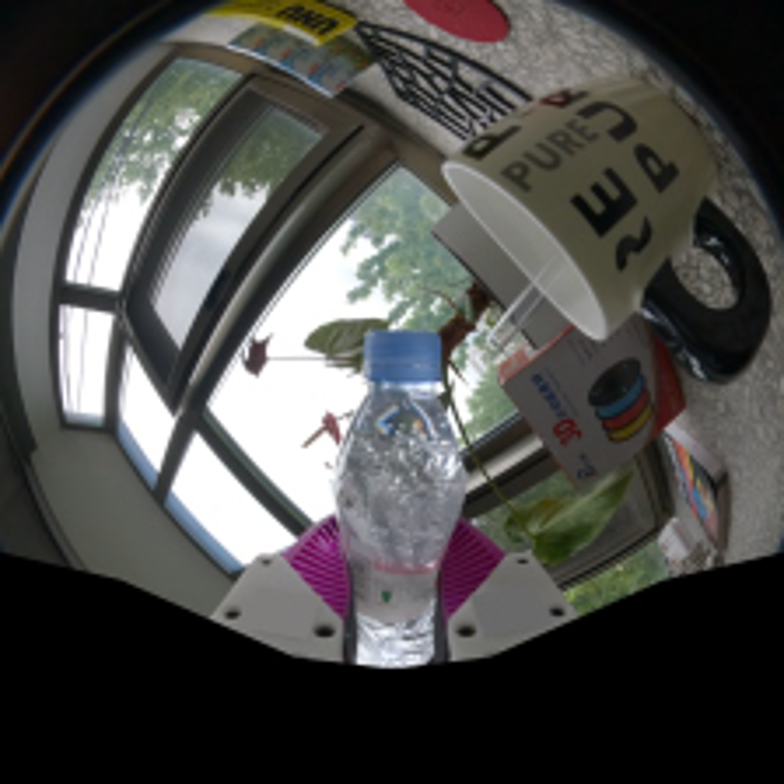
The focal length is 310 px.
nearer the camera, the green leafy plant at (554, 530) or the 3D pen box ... the 3D pen box
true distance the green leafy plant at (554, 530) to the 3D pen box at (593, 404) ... 190 millimeters
